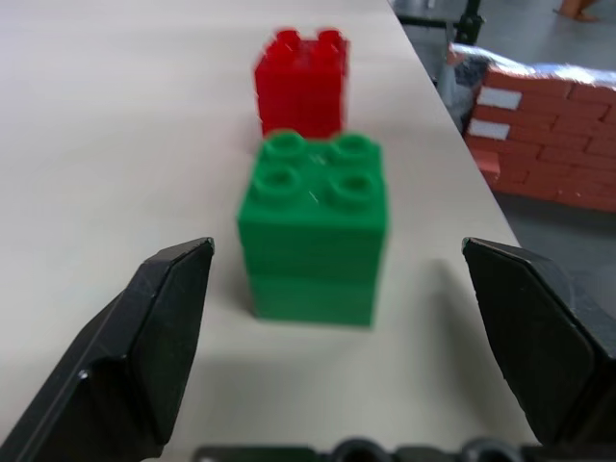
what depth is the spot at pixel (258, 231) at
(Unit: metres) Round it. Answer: Around 0.08 metres.
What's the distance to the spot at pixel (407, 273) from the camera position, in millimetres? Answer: Around 110 millimetres.
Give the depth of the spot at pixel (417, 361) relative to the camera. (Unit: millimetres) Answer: Around 91 millimetres.
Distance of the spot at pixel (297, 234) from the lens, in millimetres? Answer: Around 79 millimetres.
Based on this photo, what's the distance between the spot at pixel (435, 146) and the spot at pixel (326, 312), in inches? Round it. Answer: Around 4 inches.
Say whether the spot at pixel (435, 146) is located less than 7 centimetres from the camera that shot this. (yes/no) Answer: No.
